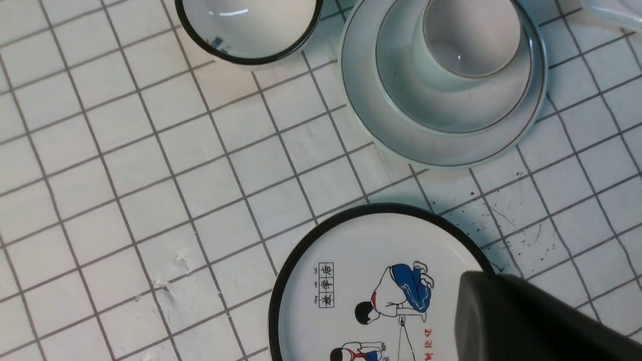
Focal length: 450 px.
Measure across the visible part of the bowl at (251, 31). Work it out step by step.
Real size ≈ 9.3 cm
Edges: (187, 33), (311, 33)
Size in the image = 311 - 187 = 124 px
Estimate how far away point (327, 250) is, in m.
0.374
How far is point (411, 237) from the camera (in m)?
0.380
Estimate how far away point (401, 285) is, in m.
0.378
